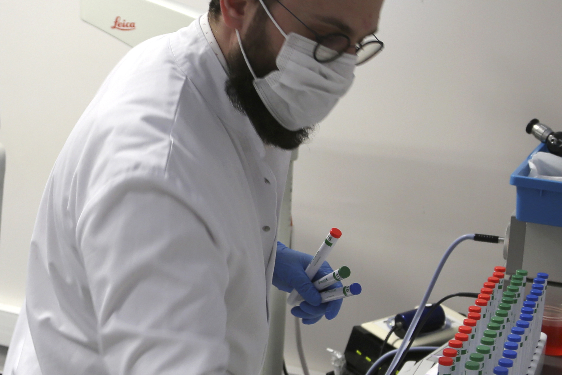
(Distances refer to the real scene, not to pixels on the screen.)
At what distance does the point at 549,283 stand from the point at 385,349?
0.32 metres

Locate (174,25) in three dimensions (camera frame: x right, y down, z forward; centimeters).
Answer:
(-21, -31, 174)

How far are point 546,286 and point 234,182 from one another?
0.68 m

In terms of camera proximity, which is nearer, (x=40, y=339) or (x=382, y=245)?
(x=40, y=339)

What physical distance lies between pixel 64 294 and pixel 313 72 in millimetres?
380

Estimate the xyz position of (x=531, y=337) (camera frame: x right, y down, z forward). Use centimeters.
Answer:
(34, 21, 128)

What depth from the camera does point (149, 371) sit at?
788mm

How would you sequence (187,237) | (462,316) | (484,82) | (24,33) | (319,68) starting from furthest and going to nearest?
(24,33) → (484,82) → (462,316) → (319,68) → (187,237)

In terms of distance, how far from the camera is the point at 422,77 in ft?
7.93

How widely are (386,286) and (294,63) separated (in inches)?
63.2

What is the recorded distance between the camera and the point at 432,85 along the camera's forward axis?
2408mm

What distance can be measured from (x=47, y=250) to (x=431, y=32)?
1589 millimetres

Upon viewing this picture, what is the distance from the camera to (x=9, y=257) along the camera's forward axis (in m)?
2.99

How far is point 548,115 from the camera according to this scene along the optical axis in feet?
7.63

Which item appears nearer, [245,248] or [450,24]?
[245,248]

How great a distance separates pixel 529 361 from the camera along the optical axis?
1.27 meters

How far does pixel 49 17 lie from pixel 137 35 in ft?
3.61

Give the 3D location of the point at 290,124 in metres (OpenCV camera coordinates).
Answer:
(0.01, -0.07, 1.07)

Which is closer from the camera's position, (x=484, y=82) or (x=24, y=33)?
(x=484, y=82)

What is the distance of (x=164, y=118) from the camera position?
922 mm

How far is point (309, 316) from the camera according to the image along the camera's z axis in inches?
55.1

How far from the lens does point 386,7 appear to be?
2.41 m

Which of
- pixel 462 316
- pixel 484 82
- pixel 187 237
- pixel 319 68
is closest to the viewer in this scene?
pixel 187 237
